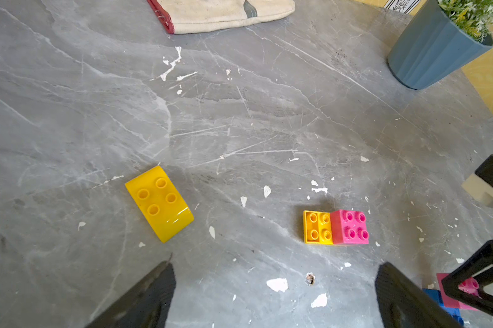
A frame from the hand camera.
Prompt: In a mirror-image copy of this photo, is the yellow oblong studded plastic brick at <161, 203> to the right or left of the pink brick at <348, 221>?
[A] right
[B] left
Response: A

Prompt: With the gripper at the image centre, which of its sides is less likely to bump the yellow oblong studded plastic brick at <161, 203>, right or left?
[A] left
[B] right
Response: B

